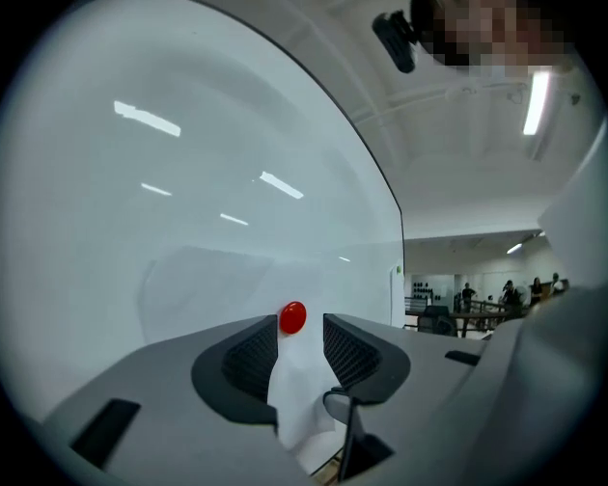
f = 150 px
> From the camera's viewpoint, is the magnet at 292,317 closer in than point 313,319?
yes
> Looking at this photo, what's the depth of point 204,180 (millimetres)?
about 84mm
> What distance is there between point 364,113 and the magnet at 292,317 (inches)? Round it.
about 98in
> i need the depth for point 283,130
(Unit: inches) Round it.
about 5in
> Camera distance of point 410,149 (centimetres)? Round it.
about 201cm
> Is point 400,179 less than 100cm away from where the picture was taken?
no
